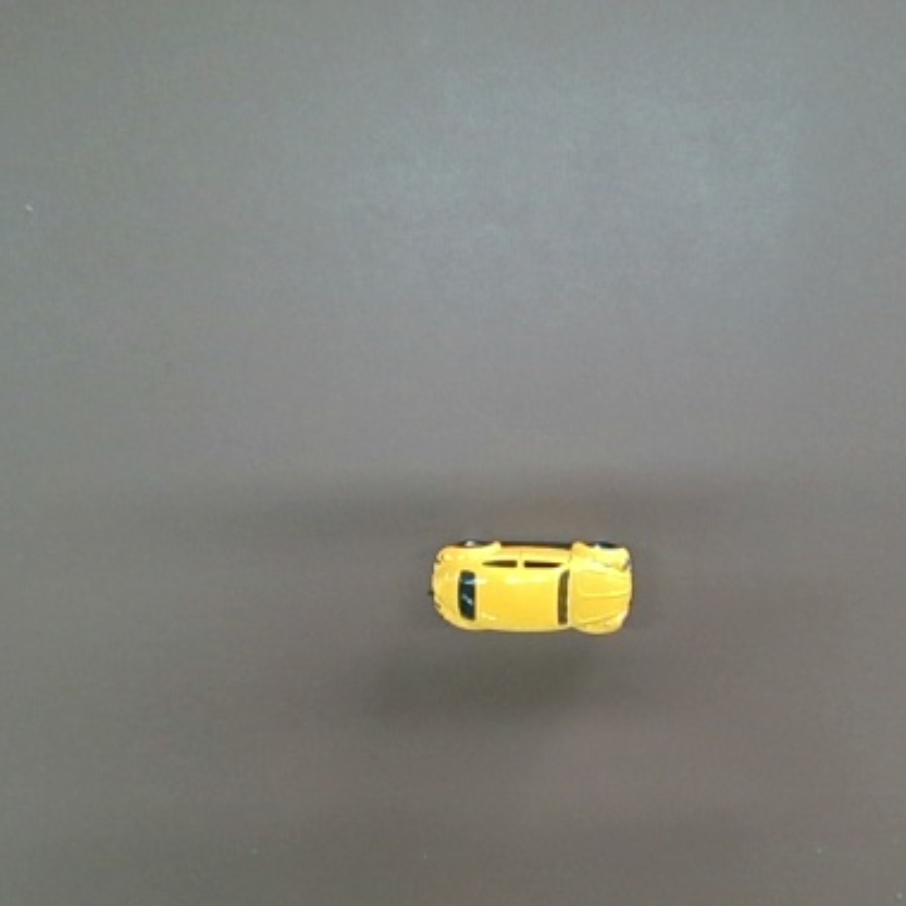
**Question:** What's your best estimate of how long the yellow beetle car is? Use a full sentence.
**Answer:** In the real world, the longest dimension of the yellow beetle car is about 10 centimetres.

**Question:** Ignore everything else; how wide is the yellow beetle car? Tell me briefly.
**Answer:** In reality, the yellow beetle car is 5 centimetres wide.

